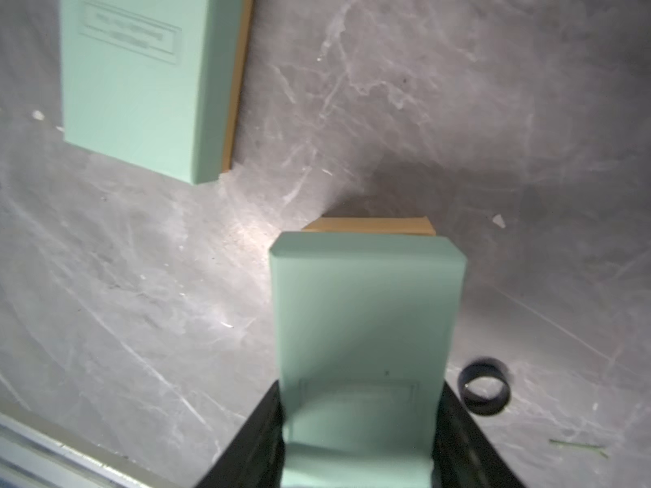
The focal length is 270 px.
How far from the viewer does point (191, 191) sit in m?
0.134

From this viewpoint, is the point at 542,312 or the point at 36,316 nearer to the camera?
the point at 542,312

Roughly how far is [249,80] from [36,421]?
0.250m

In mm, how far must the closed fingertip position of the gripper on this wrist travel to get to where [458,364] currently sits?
65

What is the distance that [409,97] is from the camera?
0.103 metres

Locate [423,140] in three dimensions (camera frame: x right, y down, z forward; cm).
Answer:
(4.0, -3.9, 10.6)

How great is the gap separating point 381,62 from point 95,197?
0.484ft

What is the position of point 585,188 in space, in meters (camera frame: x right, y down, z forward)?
(0.102, -0.020, 0.098)

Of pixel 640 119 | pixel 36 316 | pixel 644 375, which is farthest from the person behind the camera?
pixel 36 316

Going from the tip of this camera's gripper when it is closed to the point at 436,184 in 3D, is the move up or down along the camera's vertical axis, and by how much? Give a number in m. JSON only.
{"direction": "up", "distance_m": 0.072}

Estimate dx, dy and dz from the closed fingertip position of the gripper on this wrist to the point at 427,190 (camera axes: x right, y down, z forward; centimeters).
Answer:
(3.4, -7.0, 1.5)

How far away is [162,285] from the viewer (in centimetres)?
15.2

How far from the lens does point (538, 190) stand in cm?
10.2

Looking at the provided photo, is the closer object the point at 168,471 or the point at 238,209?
the point at 238,209

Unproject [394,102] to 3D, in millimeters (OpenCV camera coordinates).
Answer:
(27, -52, 105)

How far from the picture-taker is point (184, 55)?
0.089m

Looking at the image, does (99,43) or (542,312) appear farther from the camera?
(542,312)

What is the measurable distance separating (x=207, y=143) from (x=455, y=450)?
0.119 m

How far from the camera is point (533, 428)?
0.130 metres

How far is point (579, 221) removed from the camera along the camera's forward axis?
102 mm

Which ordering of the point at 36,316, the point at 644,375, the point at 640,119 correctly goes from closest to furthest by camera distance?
the point at 640,119 → the point at 644,375 → the point at 36,316

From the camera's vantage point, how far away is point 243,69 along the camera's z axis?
0.114 meters

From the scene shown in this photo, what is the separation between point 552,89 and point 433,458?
0.127 m

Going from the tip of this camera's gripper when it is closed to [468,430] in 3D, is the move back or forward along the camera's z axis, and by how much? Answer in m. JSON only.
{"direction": "back", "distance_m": 0.026}

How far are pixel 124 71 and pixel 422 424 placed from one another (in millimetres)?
140

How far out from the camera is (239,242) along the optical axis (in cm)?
13.6

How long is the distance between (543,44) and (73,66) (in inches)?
6.33
